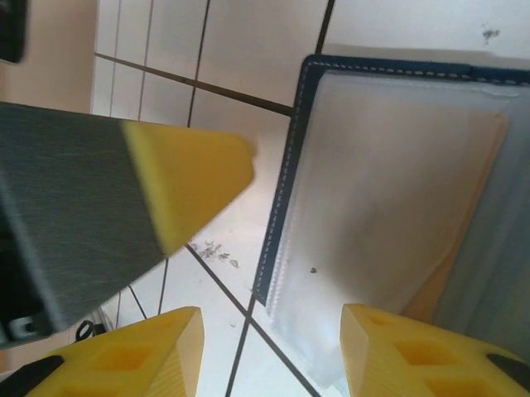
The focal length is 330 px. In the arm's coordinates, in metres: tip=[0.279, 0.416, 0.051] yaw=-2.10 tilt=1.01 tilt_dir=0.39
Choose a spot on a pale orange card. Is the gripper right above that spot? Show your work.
Pale orange card: at (430, 294)
Going straight down, the gripper lands at: (333, 307)
Error right in the picture: about 0.033 m
Error up in the picture: about 0.009 m
Picture right, in the arm's axes = (cos(yaw), sin(yaw)) = (cos(-2.10), sin(-2.10)) = (-0.505, -0.863)
Picture up, in the arm's axes = (-sin(yaw), cos(yaw)) = (0.863, -0.505)
Move = error right * picture right + error up * picture up = 0.033 * (-0.505, -0.863) + 0.009 * (0.863, -0.505) = (-0.009, -0.033) m
Goal = tip + move = (0.279, 0.416) + (-0.009, -0.033) = (0.270, 0.383) m
Length of the move = sqrt((-0.009)^2 + (-0.033)^2) = 0.034 m
Lined up (within 0.02 m)? 0.034 >= 0.02, so no
